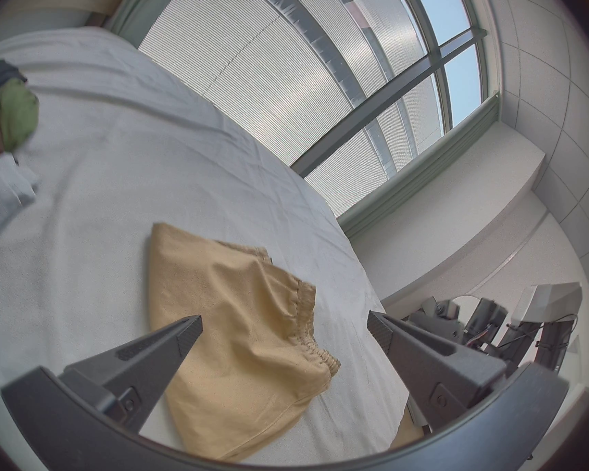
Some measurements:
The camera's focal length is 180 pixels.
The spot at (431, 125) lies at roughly 130.1 cm from the camera.
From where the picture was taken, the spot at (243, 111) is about 93.6 cm away.
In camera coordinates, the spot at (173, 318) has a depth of 13.1 cm.
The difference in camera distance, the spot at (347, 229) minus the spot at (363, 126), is 74.9 cm.
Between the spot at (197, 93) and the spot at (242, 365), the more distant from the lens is the spot at (197, 93).
